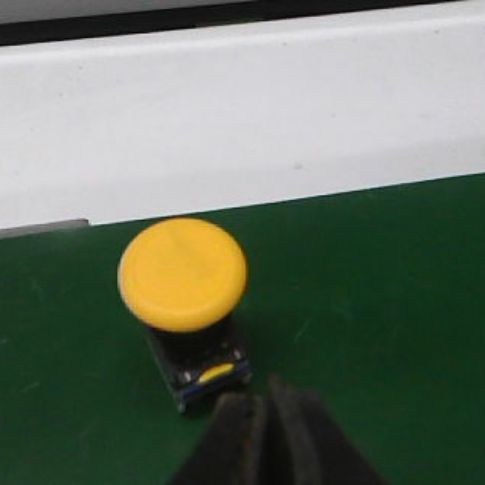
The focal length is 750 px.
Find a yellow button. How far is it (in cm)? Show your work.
Position in the image: (182, 273)
Opposite edges: (118, 275), (246, 275)
Size in pixels = 246 - 118 = 128 px
True size ~ 3.9 cm
Depth = focal length * true size / size in pixels = 750 * 3.9 / 128 = 22.9 cm
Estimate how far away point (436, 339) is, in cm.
29.2
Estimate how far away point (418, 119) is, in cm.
43.2
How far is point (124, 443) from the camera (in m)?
0.27
